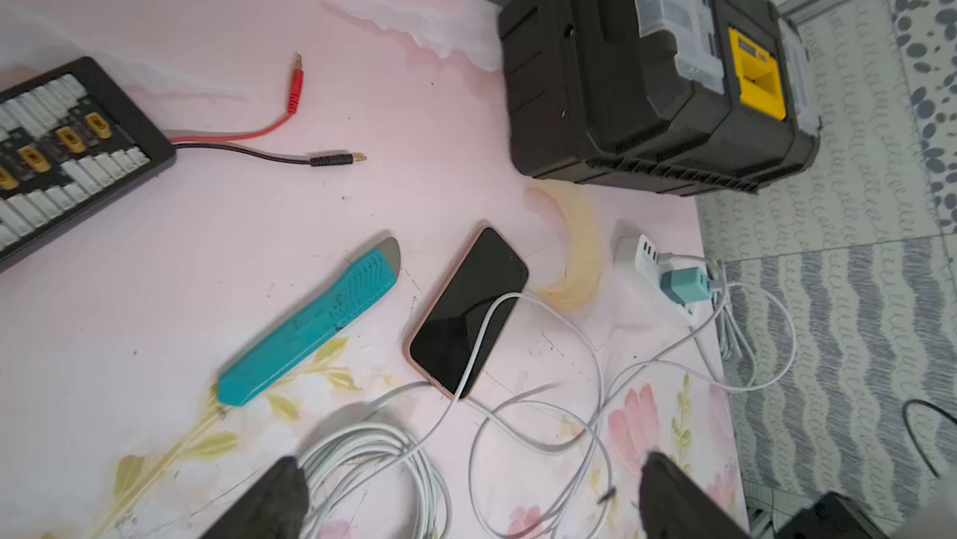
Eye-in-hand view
Operator: Depth of the phone from the viewer, in inches? Round it.
Robot: 16 in
Operator: Should the end effector go left or right so it's aligned with the phone?
Robot: right
